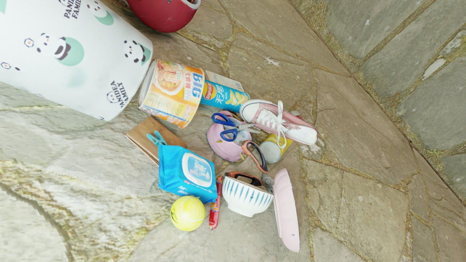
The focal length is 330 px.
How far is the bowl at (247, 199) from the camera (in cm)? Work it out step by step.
Edges: (222, 185), (270, 204)
Real span: about 11.5 cm
Apparent span = sqrt((270 - 222)^2 + (204 - 185)^2) = 52 px
Depth = focal length * real span / apparent span = 330 * 11.5 / 52 = 73.0 cm
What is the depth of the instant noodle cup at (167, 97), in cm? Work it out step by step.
Edges: (201, 68), (179, 127)
Real span: about 14.4 cm
Apparent span = sqrt((201 - 179)^2 + (127 - 68)^2) = 63 px
Depth = focal length * real span / apparent span = 330 * 14.4 / 63 = 75.4 cm
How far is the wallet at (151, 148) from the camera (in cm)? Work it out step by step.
Edges: (150, 116), (184, 147)
Real span: about 10.2 cm
Apparent span = sqrt((184 - 150)^2 + (147 - 116)^2) = 46 px
Depth = focal length * real span / apparent span = 330 * 10.2 / 46 = 73.2 cm
